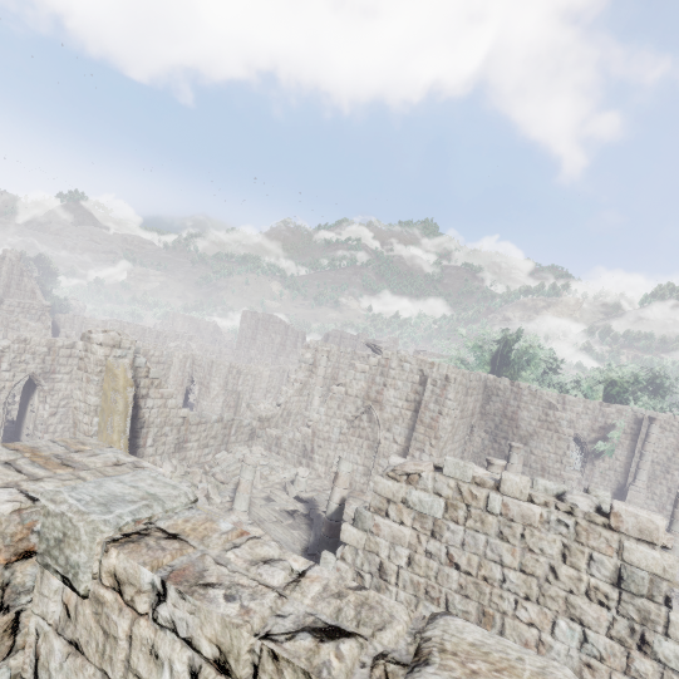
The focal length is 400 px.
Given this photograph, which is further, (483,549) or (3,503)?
(483,549)

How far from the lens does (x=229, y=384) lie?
3213 centimetres

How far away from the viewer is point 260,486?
17.3 meters

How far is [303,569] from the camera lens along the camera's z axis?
7.66 ft

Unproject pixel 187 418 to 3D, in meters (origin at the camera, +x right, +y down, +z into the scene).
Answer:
(-6.94, 3.69, 17.69)

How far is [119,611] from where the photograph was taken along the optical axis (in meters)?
2.09

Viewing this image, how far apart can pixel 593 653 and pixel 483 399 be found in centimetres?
2041

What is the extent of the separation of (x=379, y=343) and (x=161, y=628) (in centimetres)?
5519

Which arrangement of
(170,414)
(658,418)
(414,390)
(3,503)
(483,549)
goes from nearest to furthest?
(3,503)
(483,549)
(170,414)
(414,390)
(658,418)

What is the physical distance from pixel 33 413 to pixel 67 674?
23.7m

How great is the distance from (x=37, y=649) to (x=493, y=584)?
722 cm

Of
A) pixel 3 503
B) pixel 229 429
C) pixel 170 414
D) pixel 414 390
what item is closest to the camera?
pixel 3 503

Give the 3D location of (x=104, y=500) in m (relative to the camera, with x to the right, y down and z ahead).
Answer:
(-1.58, 1.09, 2.54)

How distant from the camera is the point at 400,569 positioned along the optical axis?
801 centimetres

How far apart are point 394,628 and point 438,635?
214 millimetres

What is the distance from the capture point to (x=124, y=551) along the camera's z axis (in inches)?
84.5

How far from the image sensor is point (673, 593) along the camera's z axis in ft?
53.6

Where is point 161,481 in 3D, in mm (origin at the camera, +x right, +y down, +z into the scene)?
(-1408, 1131, 3018)

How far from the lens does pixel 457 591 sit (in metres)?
7.48

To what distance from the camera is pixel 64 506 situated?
7.85 ft

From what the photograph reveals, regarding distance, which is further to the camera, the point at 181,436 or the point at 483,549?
the point at 181,436

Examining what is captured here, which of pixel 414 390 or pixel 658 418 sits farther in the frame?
pixel 658 418

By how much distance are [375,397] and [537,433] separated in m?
11.9
